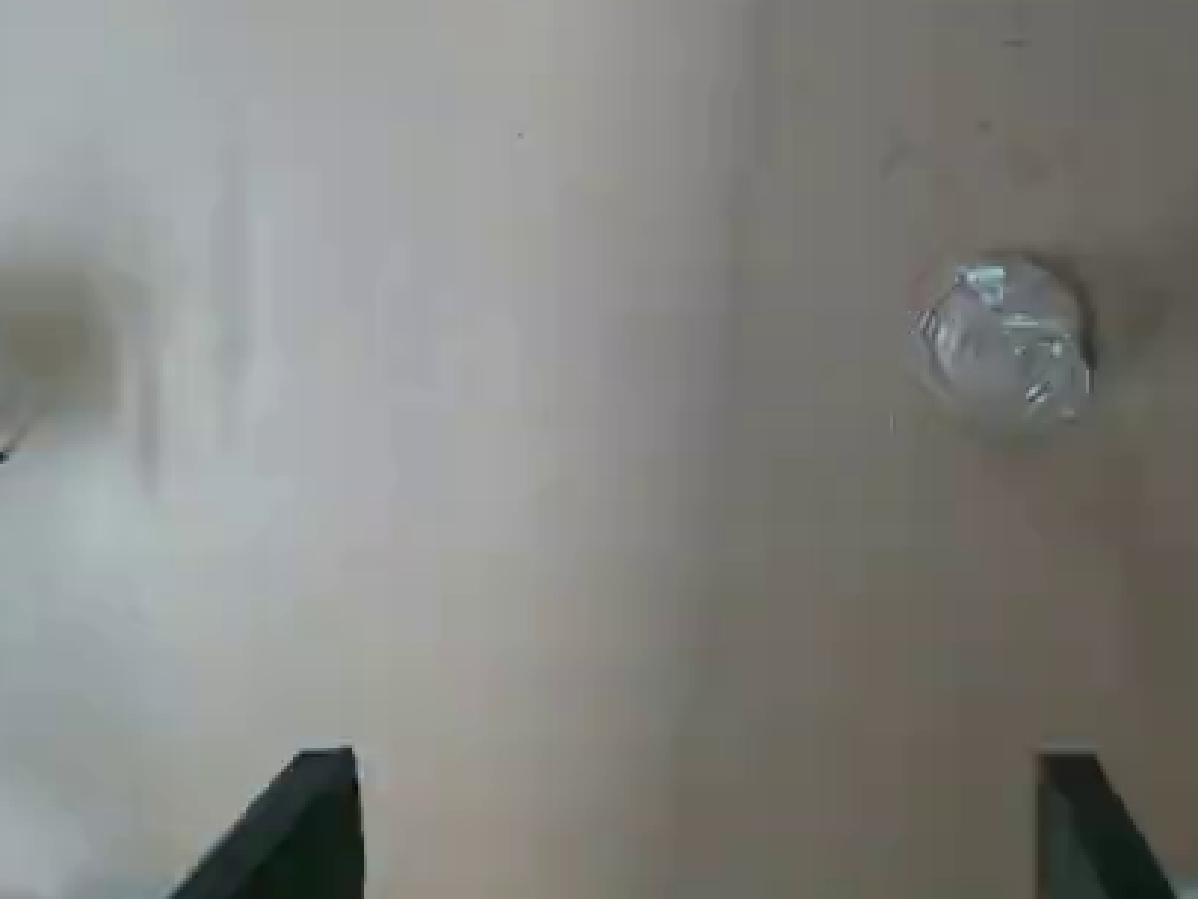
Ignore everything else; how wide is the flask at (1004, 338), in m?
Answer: 0.084 m
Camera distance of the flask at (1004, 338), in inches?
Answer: 23.6 in
